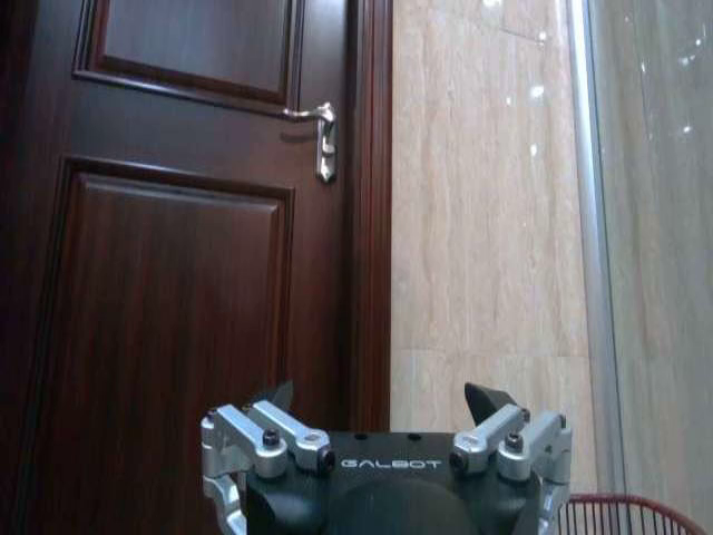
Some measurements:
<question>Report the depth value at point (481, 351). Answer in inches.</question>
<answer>about 30.7 in</answer>
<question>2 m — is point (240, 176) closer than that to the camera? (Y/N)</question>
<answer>Y</answer>
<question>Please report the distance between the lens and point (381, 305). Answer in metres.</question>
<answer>about 0.716 m</answer>
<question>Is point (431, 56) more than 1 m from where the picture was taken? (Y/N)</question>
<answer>N</answer>
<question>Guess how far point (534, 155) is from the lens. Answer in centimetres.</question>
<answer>about 88.6 cm</answer>
